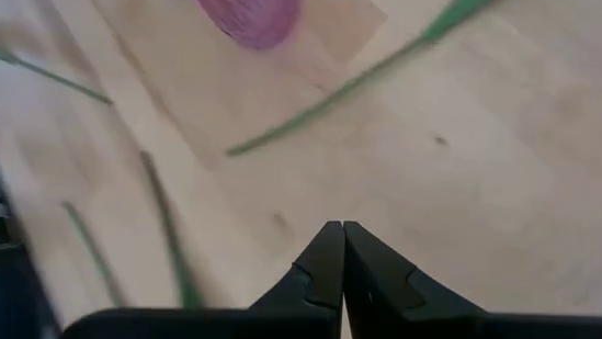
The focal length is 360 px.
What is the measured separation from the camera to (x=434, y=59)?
24.0 centimetres

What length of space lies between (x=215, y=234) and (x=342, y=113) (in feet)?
0.471

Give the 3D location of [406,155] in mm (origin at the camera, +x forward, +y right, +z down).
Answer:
(241, 72, -10)

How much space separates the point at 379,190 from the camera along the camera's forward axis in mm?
246

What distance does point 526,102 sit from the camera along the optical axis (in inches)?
8.44

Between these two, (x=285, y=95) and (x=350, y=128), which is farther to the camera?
(x=285, y=95)

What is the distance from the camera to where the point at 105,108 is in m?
0.364

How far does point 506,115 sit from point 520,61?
35 mm

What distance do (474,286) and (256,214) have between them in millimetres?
163

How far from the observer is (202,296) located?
0.295m

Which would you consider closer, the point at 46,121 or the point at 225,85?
the point at 225,85

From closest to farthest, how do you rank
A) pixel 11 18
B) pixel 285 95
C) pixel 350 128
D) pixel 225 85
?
pixel 350 128, pixel 285 95, pixel 225 85, pixel 11 18

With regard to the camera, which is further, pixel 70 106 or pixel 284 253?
pixel 70 106

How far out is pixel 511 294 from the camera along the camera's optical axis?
0.682ft

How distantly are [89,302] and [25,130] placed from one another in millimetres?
218

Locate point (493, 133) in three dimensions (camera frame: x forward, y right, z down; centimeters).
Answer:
(22.0, 12.2, -2.3)

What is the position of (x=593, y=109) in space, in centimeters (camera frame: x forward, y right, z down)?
(20.0, 17.1, -3.5)

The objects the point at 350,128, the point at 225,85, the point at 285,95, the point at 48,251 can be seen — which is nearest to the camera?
the point at 350,128

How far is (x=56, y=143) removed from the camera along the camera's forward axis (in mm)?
390

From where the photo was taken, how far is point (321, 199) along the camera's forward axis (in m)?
0.262

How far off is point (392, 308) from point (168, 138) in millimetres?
304

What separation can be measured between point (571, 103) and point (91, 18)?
1.467ft

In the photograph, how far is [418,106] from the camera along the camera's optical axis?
241 mm
